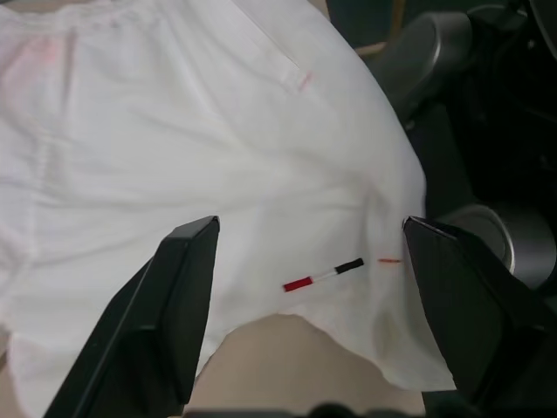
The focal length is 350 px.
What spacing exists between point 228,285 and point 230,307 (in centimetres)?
1.2

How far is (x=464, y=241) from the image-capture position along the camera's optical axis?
0.260ft

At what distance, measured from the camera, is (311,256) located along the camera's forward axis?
0.193m

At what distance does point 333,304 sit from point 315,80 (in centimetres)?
14.0

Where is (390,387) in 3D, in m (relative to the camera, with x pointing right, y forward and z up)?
(0.054, 0.163, -0.085)

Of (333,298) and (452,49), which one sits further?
(452,49)

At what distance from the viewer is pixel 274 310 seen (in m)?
0.187

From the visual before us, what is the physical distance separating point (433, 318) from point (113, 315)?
0.244 feet

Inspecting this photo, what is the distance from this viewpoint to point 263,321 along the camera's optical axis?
186 mm

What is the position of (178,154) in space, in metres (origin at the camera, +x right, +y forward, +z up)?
(-0.067, 0.231, 0.037)

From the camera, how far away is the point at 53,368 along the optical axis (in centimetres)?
19.7

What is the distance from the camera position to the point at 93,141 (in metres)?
0.242

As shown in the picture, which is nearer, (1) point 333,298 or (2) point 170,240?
(2) point 170,240

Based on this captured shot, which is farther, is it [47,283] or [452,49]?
[452,49]

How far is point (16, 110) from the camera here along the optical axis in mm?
254

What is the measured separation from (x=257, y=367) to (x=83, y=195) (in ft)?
0.524

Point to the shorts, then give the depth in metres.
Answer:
(175,140), 0.234 metres

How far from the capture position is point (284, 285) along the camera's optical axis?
7.48 inches
